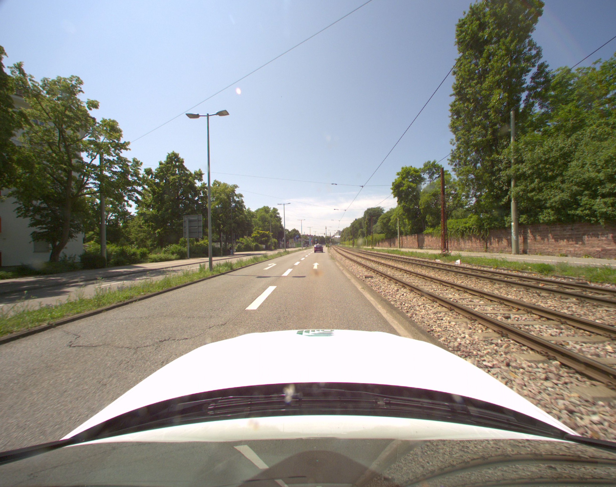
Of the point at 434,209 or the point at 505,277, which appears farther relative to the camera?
the point at 434,209

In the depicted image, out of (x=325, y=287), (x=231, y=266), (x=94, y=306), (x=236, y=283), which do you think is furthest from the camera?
(x=231, y=266)

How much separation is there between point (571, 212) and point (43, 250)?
38.3m

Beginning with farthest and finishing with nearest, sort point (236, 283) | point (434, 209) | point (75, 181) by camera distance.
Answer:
point (434, 209) > point (75, 181) > point (236, 283)

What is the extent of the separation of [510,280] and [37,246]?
107 ft

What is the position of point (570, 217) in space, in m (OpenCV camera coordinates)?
(14.67, -1.38, 13.07)

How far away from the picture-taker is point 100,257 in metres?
18.8

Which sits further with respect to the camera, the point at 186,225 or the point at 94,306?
the point at 186,225

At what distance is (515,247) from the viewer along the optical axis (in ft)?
54.4

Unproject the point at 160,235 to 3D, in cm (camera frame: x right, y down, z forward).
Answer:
(-2741, -127, 4147)

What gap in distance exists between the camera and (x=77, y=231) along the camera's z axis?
1757cm

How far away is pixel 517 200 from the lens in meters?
16.2

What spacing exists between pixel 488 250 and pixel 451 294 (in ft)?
59.9

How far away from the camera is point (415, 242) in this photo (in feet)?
120

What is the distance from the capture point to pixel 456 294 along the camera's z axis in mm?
6187

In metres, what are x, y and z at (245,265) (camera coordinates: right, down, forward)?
(-4.66, 1.64, 16.17)

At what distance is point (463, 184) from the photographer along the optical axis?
2083 cm

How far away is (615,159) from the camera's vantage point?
11175 mm

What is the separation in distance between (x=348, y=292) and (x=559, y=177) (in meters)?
15.9

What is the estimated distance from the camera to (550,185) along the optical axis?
1391cm

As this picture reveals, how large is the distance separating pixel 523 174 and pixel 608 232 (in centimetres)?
561

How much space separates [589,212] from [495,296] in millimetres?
12423

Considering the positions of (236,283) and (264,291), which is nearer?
(264,291)
